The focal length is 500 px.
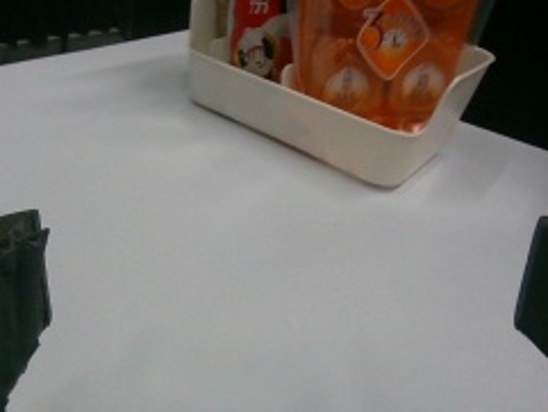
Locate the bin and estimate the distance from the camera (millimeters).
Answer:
[346, 137], 376 millimeters

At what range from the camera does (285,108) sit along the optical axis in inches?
15.53

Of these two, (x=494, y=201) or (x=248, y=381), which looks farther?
(x=494, y=201)

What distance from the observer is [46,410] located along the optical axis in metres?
0.186

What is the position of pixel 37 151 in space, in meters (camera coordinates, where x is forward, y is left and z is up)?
(0.343, 0.170, 0.039)

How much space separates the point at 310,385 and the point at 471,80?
272 millimetres

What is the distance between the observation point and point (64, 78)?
45.8 centimetres

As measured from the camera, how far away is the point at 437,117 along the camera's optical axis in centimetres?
36.6

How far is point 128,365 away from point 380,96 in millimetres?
267

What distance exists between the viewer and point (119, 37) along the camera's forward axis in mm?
2601

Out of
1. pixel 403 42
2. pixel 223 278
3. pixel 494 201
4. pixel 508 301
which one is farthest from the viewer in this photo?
pixel 494 201

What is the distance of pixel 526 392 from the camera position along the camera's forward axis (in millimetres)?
245

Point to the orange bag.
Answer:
[387,23]

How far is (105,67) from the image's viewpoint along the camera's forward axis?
49.8 cm

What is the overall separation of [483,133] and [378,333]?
1.149 ft

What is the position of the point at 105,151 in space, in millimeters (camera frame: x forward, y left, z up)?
(359, 125, 40)

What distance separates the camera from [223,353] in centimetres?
22.8

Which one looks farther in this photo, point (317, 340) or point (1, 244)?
point (317, 340)

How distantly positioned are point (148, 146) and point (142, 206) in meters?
0.081
